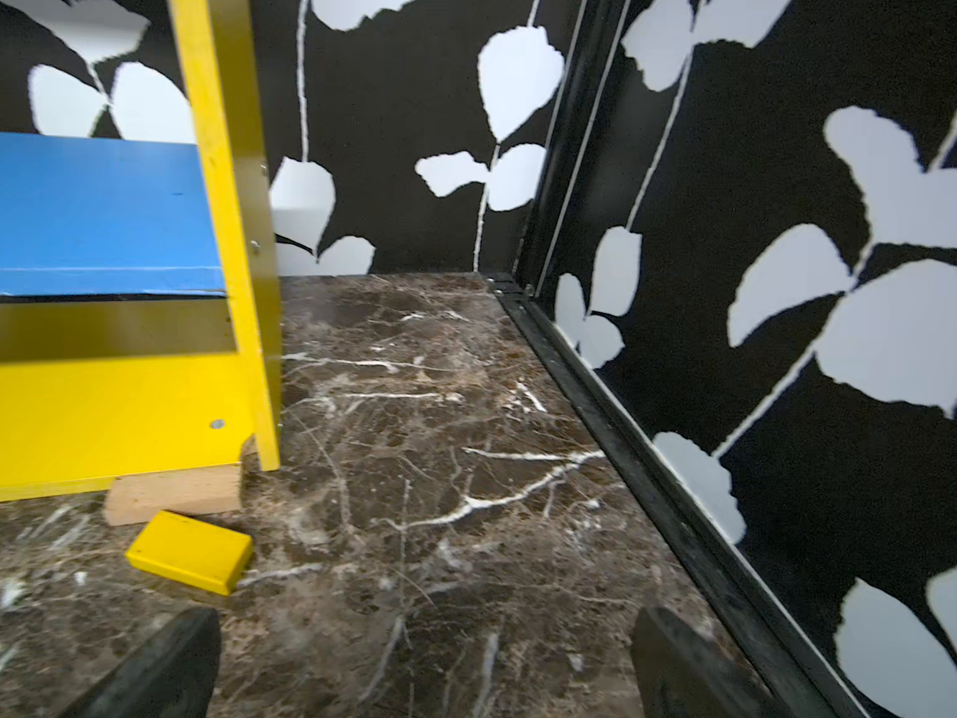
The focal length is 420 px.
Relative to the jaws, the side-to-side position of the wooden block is 15.2 centimetres to the left.
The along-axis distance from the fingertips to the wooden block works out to 14.0 centimetres.
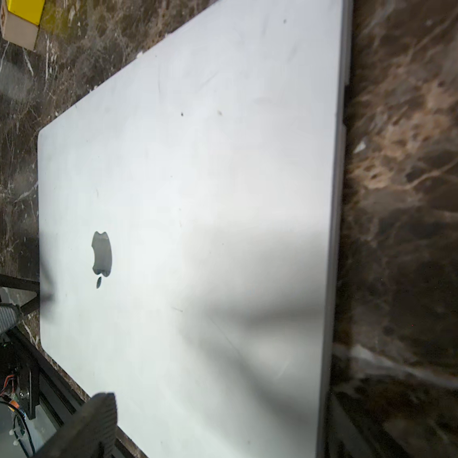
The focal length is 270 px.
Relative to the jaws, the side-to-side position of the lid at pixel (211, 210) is 0.4 centimetres to the left.
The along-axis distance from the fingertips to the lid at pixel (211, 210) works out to 5.2 centimetres.
